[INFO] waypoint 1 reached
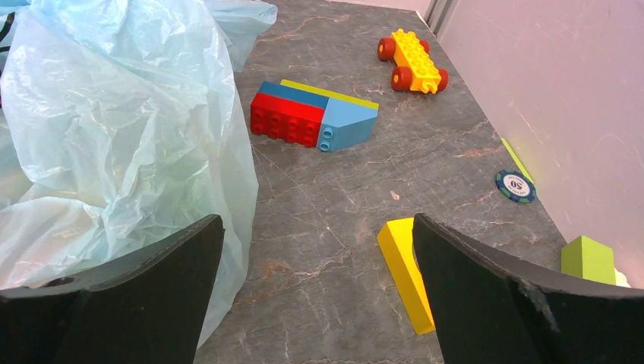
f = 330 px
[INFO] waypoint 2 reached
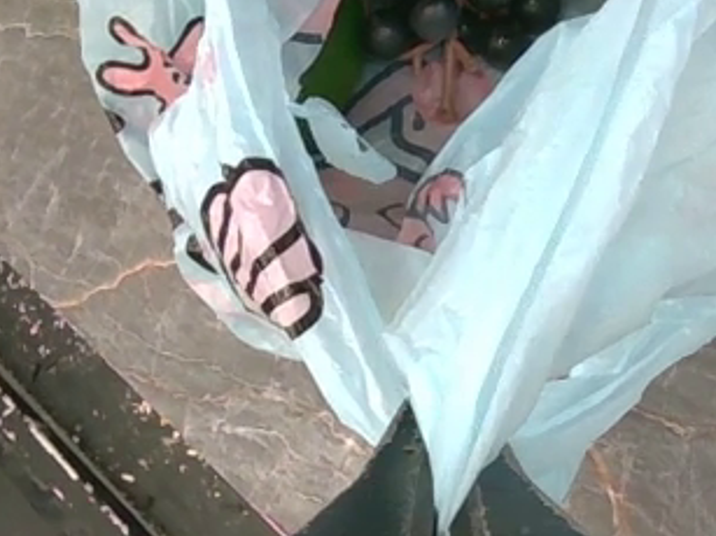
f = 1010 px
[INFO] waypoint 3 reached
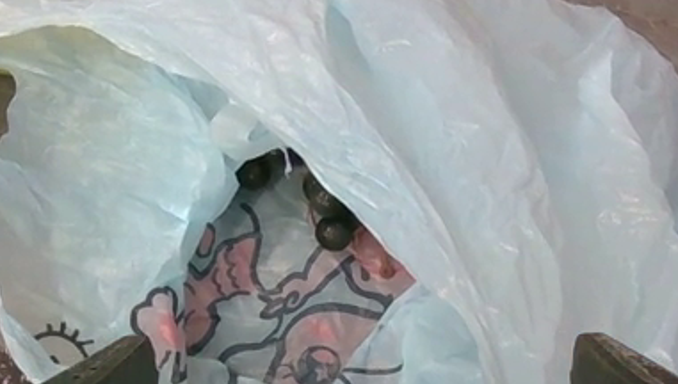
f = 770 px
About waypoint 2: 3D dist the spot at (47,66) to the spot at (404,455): 39 cm
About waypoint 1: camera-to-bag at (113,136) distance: 13 cm
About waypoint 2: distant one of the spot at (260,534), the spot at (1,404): the spot at (1,404)
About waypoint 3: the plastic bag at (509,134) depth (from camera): 23 cm
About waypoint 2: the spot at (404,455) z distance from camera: 12 cm
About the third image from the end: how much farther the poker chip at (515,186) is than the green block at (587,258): 7 cm
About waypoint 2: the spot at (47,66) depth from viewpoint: 46 cm
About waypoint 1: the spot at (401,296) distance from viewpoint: 23 cm
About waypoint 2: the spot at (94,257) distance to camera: 41 cm
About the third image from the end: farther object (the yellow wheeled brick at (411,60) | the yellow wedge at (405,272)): the yellow wheeled brick
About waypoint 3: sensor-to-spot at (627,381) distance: 12 cm
